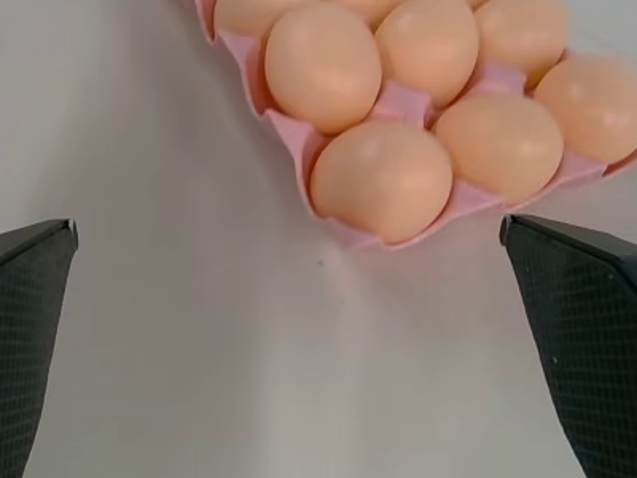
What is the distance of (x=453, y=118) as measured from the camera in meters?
0.220

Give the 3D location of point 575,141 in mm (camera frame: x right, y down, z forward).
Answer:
(91, -35, 230)

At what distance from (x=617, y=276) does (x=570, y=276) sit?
0.035 feet

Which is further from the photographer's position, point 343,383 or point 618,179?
point 618,179

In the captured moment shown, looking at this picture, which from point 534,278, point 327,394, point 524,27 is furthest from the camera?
point 524,27

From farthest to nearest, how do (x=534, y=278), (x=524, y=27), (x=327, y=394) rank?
1. (x=524, y=27)
2. (x=327, y=394)
3. (x=534, y=278)

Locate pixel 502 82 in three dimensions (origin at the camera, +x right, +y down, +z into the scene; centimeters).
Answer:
(6.9, -5.9, 24.0)

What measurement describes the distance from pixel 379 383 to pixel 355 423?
0.016 meters

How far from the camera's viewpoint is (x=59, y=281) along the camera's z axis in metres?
0.095

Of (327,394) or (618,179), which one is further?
(618,179)

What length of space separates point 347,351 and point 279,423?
33 mm

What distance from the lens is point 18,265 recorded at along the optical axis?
76mm

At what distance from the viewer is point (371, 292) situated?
0.701 ft

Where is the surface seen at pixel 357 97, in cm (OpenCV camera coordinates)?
(1.3, -4.7, 21.0)

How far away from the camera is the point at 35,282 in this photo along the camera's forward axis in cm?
8.3

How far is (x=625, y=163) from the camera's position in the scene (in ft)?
0.785

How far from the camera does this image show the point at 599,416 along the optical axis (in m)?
0.081

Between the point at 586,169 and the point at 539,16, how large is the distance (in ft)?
0.233

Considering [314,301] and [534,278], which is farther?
[314,301]

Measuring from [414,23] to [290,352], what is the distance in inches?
5.09

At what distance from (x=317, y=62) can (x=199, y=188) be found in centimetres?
6.2

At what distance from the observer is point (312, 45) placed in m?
0.209

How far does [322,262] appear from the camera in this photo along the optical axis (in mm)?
218
